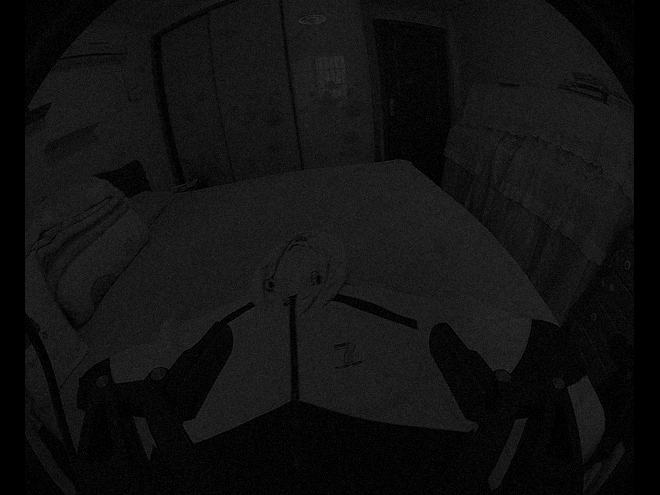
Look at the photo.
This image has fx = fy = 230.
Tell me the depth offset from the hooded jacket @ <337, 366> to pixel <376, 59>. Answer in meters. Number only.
1.48
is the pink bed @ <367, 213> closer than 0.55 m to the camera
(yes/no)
No.
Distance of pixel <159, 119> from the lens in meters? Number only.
1.61
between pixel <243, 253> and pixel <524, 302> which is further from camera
pixel <243, 253>
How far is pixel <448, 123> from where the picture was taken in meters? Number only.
2.31
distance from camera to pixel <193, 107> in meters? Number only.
1.66
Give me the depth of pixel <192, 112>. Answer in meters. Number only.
1.69
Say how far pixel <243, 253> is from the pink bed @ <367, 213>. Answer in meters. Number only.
0.47
